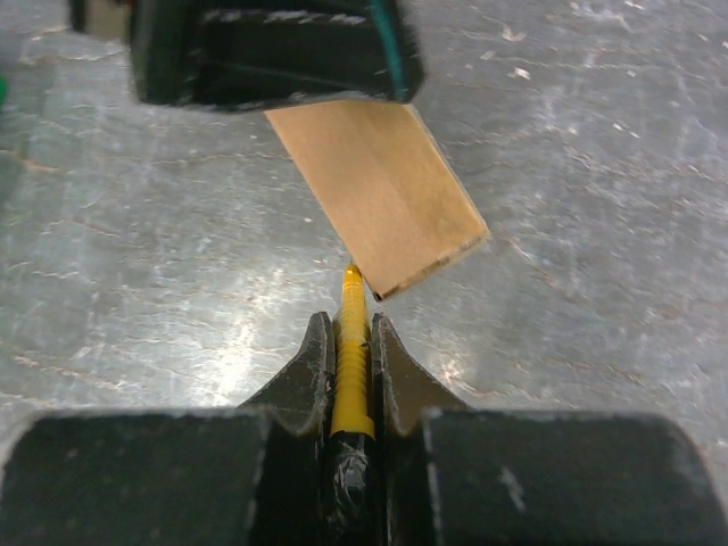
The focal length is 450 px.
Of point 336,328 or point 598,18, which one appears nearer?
point 336,328

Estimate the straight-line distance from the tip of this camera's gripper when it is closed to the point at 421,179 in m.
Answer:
0.065

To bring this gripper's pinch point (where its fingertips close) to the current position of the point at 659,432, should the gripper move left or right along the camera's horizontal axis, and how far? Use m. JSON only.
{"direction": "right", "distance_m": 0.025}

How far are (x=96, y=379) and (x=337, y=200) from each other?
0.685 ft

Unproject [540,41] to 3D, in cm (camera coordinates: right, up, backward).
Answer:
(10.7, 13.9, -26.4)

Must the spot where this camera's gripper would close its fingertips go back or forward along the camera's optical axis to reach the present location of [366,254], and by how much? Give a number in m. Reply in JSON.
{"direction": "forward", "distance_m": 0.029}

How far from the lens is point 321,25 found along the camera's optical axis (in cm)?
10.6

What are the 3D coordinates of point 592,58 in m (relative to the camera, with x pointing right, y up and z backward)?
(0.137, 0.128, -0.261)

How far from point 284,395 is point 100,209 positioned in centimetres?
25.6

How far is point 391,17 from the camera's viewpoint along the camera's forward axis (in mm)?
114

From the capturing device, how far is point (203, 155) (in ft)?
0.909

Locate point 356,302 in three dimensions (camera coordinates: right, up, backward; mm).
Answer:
(-2, -10, -154)

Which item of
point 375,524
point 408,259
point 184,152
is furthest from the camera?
point 184,152

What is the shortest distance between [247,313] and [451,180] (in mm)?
156

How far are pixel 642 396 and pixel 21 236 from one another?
1.291ft

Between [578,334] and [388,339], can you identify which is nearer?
[388,339]

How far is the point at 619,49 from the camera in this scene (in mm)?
260

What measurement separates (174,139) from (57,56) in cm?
9.9

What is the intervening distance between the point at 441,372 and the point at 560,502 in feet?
0.775

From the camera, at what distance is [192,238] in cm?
27.5

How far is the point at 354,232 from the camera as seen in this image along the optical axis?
0.178 meters

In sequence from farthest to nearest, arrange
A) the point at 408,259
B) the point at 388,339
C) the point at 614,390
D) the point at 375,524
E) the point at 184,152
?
1. the point at 184,152
2. the point at 614,390
3. the point at 408,259
4. the point at 388,339
5. the point at 375,524

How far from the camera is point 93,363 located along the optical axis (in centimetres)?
27.7

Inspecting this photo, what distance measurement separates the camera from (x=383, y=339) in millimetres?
122

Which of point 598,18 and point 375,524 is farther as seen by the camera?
point 598,18

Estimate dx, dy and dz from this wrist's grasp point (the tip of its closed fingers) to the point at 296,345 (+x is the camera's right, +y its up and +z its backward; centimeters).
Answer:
(-3.7, -2.5, -11.9)

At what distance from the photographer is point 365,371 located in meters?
0.112
